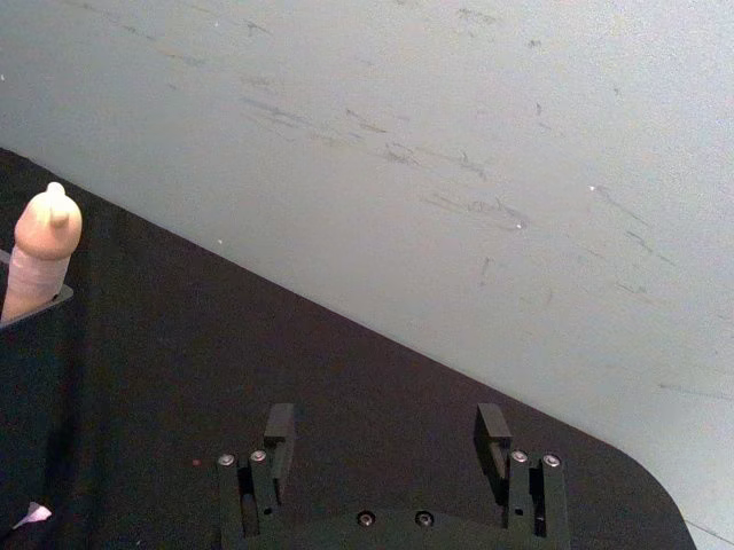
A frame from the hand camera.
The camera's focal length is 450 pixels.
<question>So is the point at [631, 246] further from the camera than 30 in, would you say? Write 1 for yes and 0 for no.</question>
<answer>0</answer>
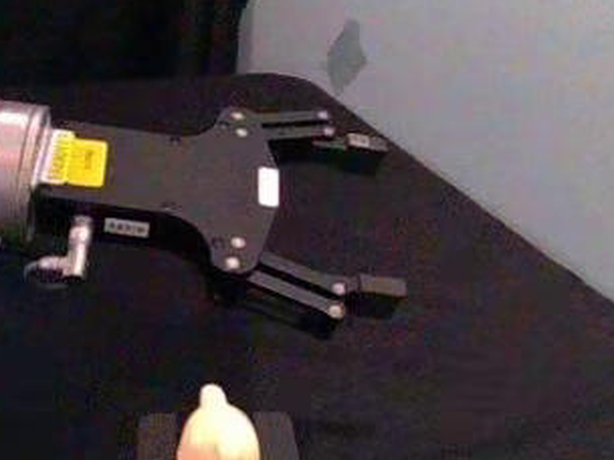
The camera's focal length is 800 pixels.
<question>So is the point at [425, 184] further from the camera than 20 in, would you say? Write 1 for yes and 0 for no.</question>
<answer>1</answer>
